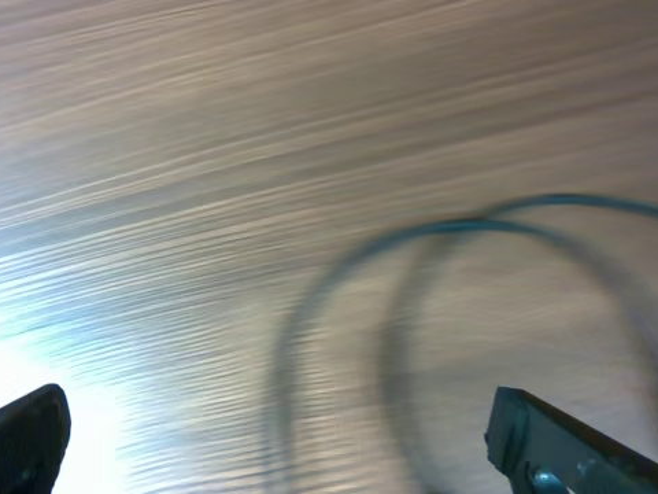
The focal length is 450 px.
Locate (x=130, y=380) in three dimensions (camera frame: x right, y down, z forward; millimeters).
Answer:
(-84, 57, 182)

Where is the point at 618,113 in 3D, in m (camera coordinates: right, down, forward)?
(0.129, -0.060, 0.210)

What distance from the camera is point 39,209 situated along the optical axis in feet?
0.657

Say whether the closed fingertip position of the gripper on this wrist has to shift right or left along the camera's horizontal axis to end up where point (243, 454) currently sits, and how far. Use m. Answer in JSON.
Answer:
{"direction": "left", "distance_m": 0.025}

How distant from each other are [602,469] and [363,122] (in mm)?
169

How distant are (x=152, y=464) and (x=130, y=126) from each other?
0.154 metres

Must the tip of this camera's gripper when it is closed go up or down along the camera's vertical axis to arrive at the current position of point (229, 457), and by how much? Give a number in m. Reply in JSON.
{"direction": "down", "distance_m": 0.050}

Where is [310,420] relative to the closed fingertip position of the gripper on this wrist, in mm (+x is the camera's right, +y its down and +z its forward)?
(2, 35, 84)

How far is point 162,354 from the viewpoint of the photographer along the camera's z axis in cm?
18.4

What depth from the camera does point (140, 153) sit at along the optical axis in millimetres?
207

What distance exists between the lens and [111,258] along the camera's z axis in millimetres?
194

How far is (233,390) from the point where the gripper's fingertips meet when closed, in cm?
9.5

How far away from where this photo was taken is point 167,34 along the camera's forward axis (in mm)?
223

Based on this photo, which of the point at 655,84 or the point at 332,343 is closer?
the point at 332,343

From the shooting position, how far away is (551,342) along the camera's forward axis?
186 millimetres

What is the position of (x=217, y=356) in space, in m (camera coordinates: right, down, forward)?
(-0.047, 0.046, 0.184)

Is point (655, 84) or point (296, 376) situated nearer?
point (296, 376)

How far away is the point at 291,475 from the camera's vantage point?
174 millimetres

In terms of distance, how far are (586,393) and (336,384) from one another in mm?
96

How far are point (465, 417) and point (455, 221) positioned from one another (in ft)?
0.262

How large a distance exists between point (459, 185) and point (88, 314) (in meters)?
0.174

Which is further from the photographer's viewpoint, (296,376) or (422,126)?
(422,126)

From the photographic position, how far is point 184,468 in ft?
0.570

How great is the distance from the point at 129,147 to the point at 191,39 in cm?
6.6

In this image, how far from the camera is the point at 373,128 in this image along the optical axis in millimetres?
209
